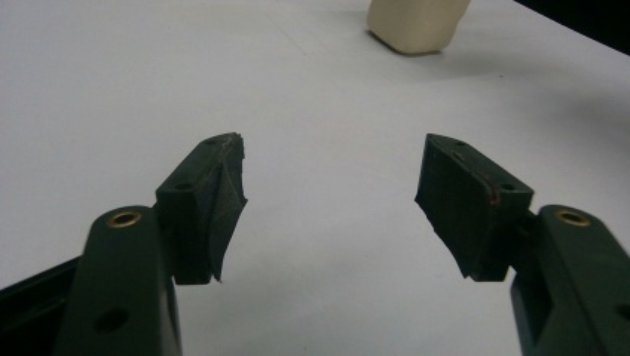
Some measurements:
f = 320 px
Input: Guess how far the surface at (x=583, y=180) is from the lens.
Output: 246 millimeters
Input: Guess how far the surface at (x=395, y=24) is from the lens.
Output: 331 millimeters
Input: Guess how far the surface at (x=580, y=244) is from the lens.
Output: 65 millimeters
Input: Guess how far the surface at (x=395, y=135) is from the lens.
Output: 243 millimeters
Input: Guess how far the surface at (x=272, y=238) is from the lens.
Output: 163 millimeters
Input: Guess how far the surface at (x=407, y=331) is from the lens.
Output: 141 millimeters
